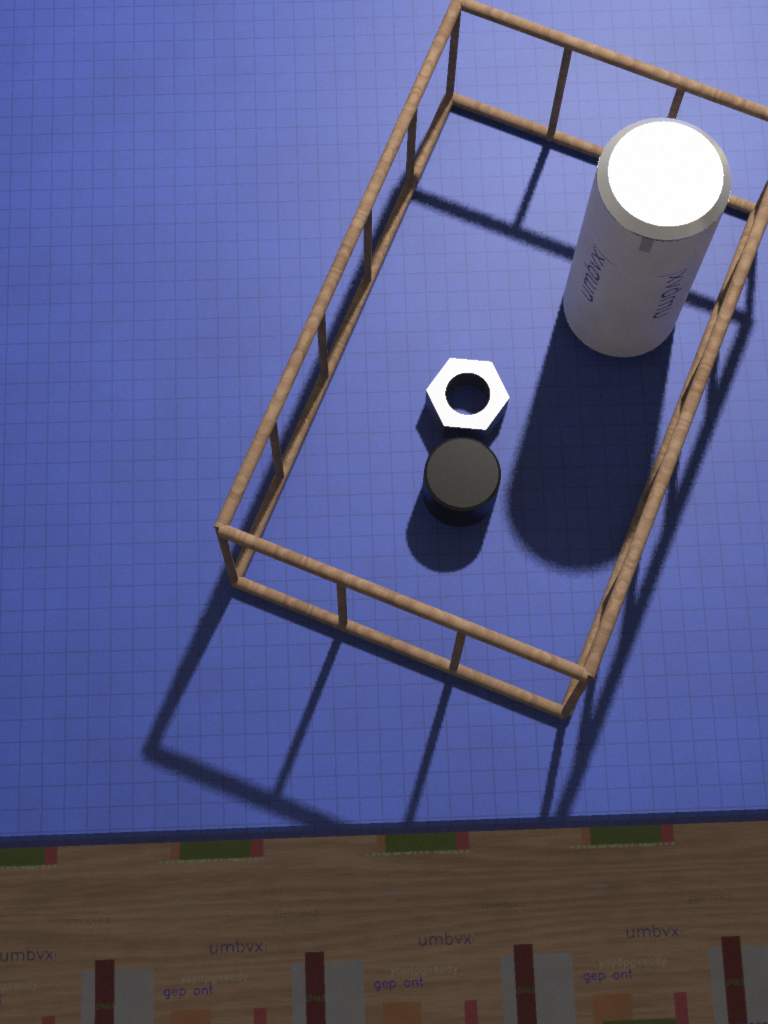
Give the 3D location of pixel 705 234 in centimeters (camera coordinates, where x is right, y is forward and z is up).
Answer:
(12.6, 71.4, 10.9)

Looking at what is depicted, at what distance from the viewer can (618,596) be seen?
708 millimetres

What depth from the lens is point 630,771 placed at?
0.777m

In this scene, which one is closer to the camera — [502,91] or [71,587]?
[71,587]

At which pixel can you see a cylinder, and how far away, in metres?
(461, 481), 0.784 metres

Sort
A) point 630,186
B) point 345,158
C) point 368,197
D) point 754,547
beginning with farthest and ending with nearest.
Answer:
point 345,158 > point 754,547 > point 368,197 > point 630,186

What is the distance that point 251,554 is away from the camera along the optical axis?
797mm

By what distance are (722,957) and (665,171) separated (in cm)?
112.4

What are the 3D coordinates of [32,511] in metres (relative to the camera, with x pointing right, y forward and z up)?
(-0.156, 0.807, 0.000)

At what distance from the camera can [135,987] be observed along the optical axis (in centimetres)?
166.0

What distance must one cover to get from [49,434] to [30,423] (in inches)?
0.40

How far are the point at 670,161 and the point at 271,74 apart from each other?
0.791 feet

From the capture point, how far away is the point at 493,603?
798 mm

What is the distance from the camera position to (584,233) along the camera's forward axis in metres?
0.754

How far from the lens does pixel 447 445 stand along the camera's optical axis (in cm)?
78.8

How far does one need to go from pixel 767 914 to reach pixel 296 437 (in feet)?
3.413

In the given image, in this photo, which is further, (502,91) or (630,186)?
(502,91)

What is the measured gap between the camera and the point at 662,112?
2.841ft
